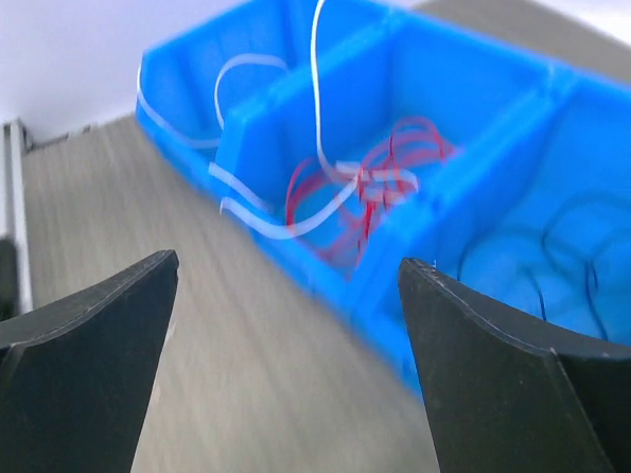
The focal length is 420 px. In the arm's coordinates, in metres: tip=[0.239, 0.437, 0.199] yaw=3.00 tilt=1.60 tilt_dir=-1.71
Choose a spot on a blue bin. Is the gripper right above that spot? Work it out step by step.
Blue bin: pixel (179, 70)
Spot straight below the gripper: (316, 417)
Gap right in the image ≈ -0.122 m
Gap up in the image ≈ 0.298 m
Image right, in the arm's axes = (cos(yaw), sin(yaw)) = (cos(3.00), sin(3.00)) = (-0.990, 0.141)
Image up, in the arm's axes = (-sin(yaw), cos(yaw)) = (-0.141, -0.990)
Move = gap right * image right + gap up * image up = -0.122 * (-0.990, 0.141) + 0.298 * (-0.141, -0.990) = (0.079, -0.312) m
Target = tip + move = (0.239, 0.437) + (0.079, -0.312) = (0.318, 0.125) m
Length of the move = sqrt(0.079^2 + (-0.312)^2) = 0.322 m
Lined up (within 0.02 m)? 0.322 >= 0.02, so no
